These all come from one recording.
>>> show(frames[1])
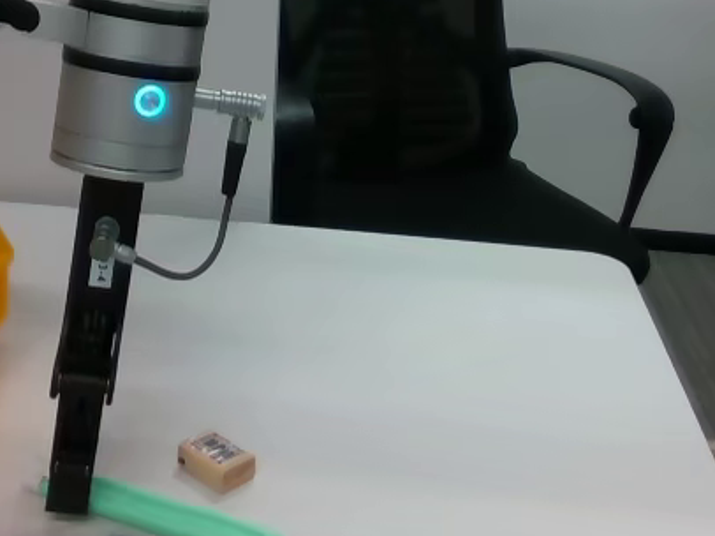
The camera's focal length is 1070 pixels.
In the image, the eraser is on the left.
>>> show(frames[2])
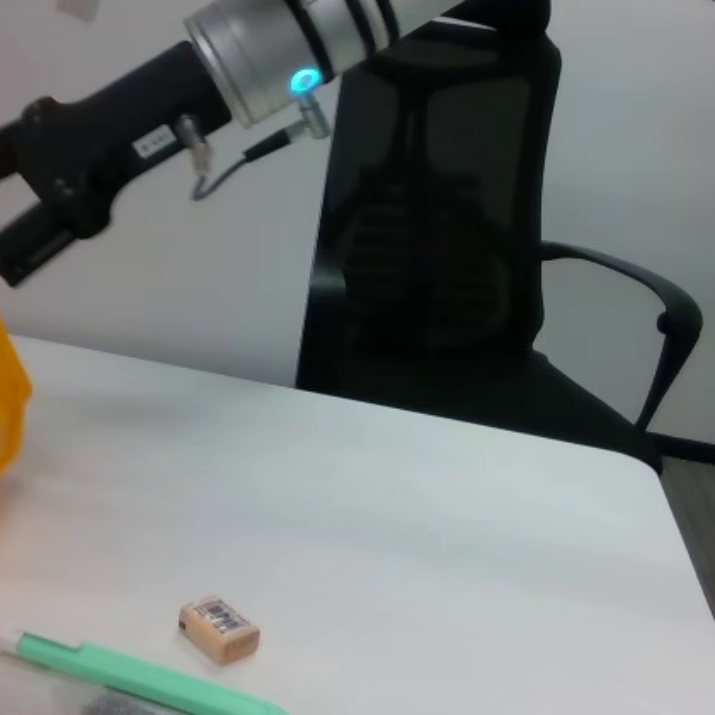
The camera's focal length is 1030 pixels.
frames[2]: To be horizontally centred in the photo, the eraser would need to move right.
